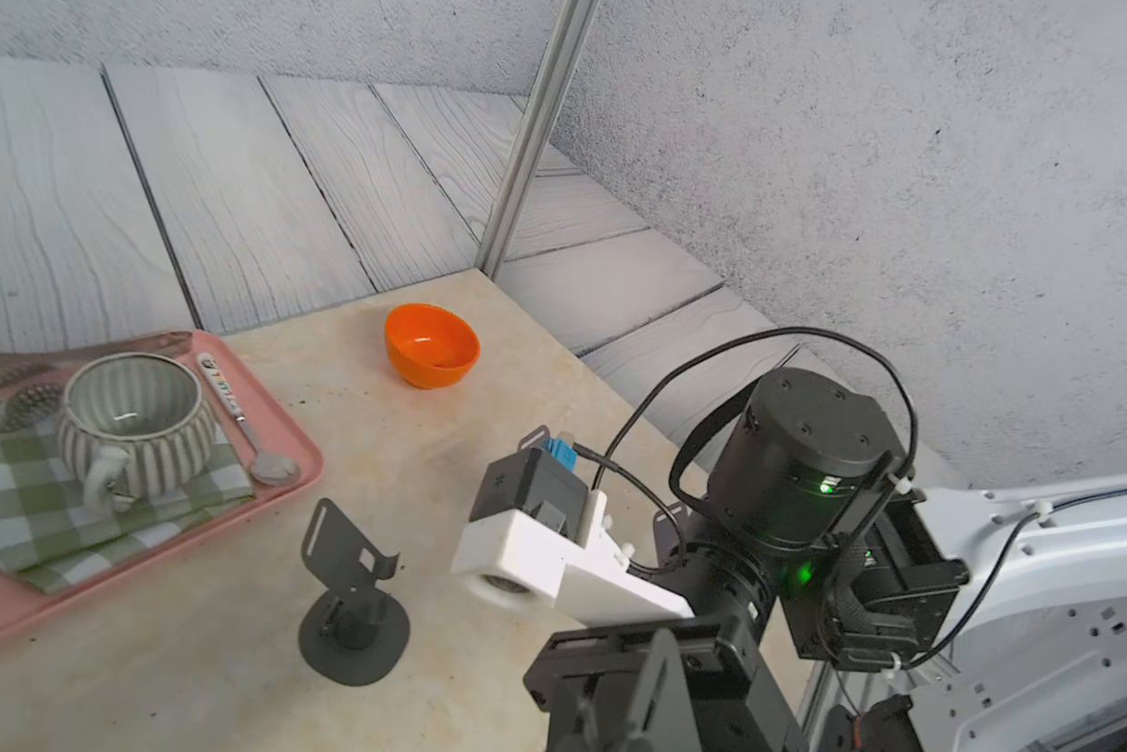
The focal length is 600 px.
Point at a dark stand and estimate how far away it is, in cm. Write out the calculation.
Pixel: (352, 636)
Opposite edges: (351, 685), (358, 530)
Size in the image = sqrt((358 - 351)^2 + (685 - 530)^2) = 155 px
True size ≈ 11.8 cm
Depth = focal length * true size / size in the image = 600 * 11.8 / 155 = 45.7 cm
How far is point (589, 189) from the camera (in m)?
0.85
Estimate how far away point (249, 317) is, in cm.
68.2
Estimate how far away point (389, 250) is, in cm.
80.0
